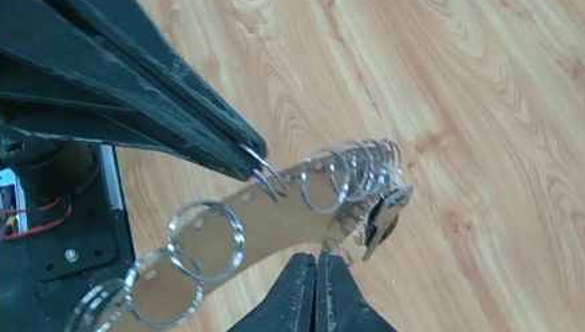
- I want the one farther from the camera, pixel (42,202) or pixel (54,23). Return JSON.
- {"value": "pixel (42,202)"}
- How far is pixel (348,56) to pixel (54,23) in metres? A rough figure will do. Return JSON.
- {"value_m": 0.48}
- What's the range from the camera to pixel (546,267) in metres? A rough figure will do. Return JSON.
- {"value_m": 0.46}
